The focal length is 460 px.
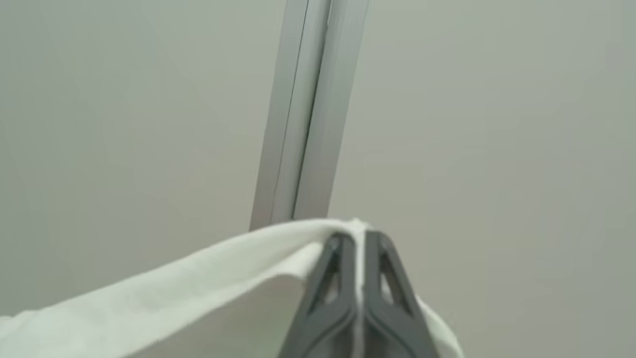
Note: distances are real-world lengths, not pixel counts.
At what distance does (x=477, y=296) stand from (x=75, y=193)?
1.293ft

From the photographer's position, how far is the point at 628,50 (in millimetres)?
334

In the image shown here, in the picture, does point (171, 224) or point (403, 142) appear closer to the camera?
point (403, 142)

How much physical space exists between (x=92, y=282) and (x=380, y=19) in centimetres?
37.0

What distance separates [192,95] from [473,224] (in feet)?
0.90

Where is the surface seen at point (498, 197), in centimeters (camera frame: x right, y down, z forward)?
(15.1, 1.5, 37.0)

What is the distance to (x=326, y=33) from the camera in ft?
1.30

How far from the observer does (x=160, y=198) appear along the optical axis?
0.45 metres

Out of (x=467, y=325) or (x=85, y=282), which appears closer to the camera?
(x=467, y=325)

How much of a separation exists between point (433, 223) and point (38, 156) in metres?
0.39

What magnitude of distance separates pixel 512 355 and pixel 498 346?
0.01m

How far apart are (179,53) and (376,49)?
7.00 inches

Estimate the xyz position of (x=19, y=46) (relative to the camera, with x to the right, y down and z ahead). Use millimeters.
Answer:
(-283, -125, 473)

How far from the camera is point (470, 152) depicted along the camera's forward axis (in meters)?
0.37

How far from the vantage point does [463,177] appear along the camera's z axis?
372 millimetres

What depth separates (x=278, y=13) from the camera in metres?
0.41

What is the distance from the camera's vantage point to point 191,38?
43.0 cm

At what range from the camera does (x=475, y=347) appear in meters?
0.39

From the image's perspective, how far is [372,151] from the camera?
388 mm

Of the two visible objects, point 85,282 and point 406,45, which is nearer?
point 406,45

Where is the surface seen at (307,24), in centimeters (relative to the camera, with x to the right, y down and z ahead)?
(-0.8, -12.9, 39.8)
